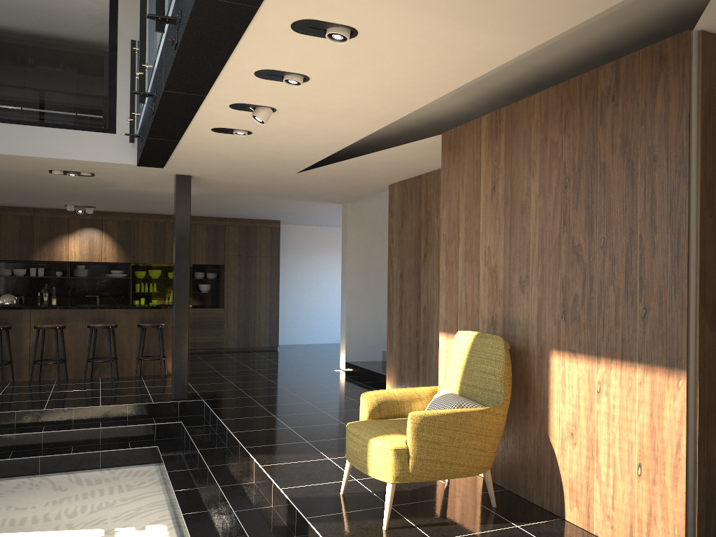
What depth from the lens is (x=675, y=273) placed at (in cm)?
308

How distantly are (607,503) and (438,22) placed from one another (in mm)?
2734

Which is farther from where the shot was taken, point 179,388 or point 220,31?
point 179,388

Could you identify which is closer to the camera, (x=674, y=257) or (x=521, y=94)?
(x=674, y=257)

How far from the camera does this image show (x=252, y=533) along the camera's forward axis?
3962 millimetres

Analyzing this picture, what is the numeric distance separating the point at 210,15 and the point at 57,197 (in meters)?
7.91

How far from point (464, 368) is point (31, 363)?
6849 millimetres

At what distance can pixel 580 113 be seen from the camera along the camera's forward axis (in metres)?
3.71

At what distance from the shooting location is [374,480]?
4494 mm

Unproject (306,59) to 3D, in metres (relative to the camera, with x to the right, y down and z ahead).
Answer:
(-0.29, -1.23, 3.52)

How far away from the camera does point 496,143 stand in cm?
448

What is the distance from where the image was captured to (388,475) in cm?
363

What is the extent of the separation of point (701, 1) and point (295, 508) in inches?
150

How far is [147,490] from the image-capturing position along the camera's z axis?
19.1ft

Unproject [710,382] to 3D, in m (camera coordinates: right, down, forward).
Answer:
(1.74, 0.52, 3.06)

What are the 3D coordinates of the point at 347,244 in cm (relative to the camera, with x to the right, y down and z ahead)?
(-17, -52, 991)

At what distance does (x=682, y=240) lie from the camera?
305 cm

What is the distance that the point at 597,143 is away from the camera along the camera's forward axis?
3.58 m

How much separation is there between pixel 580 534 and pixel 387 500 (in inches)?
44.1

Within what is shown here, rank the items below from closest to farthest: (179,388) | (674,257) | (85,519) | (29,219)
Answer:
(674,257) → (85,519) → (179,388) → (29,219)

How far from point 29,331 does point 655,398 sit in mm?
8136

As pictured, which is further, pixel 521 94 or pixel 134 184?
pixel 134 184

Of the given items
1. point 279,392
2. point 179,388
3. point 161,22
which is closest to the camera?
point 161,22
